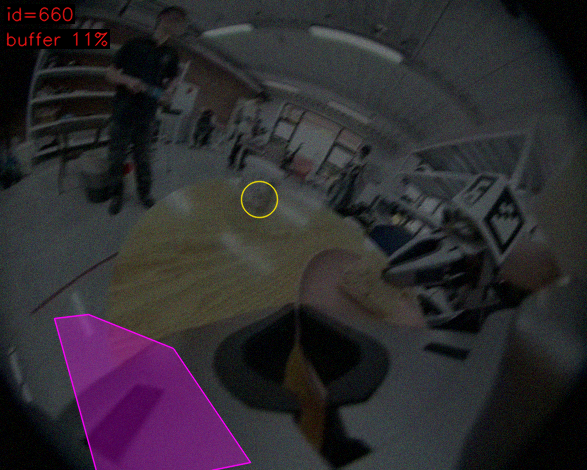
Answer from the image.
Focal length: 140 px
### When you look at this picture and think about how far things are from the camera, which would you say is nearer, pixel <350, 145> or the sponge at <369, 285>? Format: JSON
{"result": "sponge at <369, 285>"}

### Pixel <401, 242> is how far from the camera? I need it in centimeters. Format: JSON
{"result_cm": 92}

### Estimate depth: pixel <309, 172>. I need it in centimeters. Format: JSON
{"result_cm": 438}

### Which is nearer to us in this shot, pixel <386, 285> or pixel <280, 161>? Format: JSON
{"result": "pixel <386, 285>"}

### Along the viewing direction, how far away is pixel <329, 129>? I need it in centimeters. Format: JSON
{"result_cm": 415}

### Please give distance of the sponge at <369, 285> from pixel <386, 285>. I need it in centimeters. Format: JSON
{"result_cm": 2}

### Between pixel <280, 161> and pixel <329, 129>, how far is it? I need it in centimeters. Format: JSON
{"result_cm": 266}

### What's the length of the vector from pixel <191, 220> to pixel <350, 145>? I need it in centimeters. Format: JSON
{"result_cm": 551}

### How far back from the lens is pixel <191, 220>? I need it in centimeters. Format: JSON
{"result_cm": 17}

